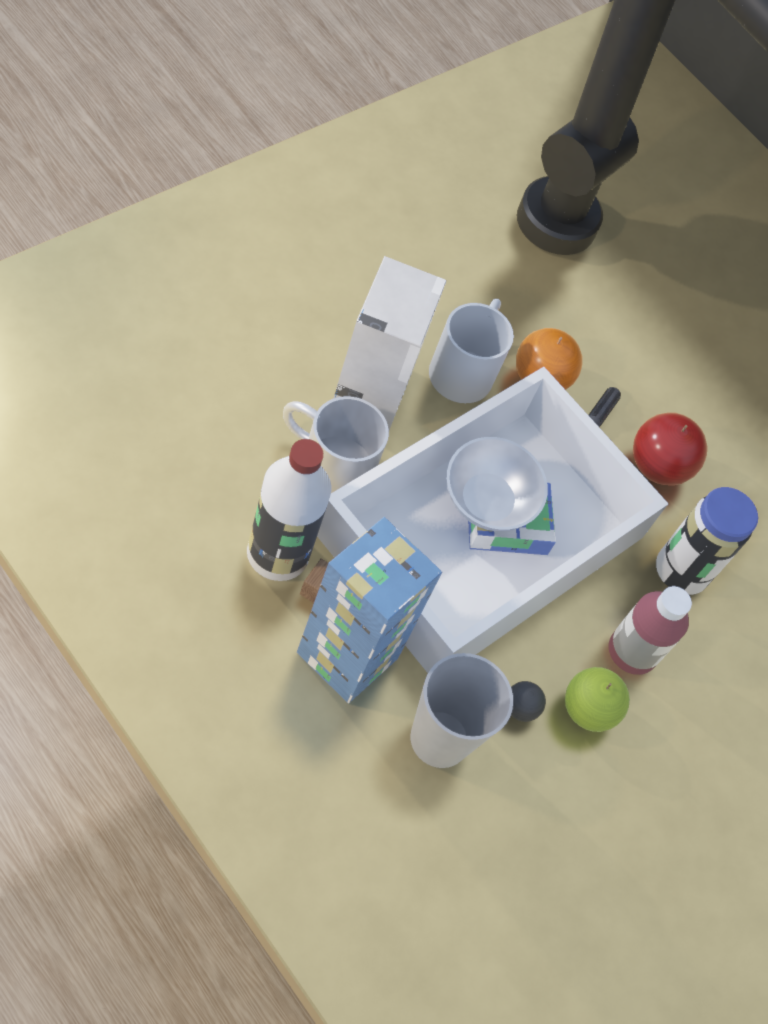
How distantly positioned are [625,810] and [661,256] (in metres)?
0.713

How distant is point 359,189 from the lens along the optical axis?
1.705 metres

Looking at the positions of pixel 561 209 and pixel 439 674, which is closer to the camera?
pixel 439 674

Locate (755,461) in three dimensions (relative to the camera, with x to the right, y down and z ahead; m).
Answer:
(0.423, -0.058, 1.624)

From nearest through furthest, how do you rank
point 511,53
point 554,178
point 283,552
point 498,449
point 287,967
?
1. point 287,967
2. point 283,552
3. point 498,449
4. point 554,178
5. point 511,53

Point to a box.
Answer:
(367,608)

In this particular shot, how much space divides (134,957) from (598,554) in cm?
102.0

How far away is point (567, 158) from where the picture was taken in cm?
160.2

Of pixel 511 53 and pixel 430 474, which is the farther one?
pixel 511 53

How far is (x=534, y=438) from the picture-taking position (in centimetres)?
157.5

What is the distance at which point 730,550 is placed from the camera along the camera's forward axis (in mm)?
1426

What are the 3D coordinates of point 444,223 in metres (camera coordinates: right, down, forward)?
(0.072, -0.345, 1.706)

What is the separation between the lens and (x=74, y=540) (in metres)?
1.408

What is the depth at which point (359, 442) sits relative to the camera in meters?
1.521

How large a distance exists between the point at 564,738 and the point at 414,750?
0.154 m

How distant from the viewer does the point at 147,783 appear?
2.167 meters

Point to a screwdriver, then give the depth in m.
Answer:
(605, 405), 1.598 m

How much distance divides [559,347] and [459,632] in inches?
13.57

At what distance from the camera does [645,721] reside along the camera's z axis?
1.436m
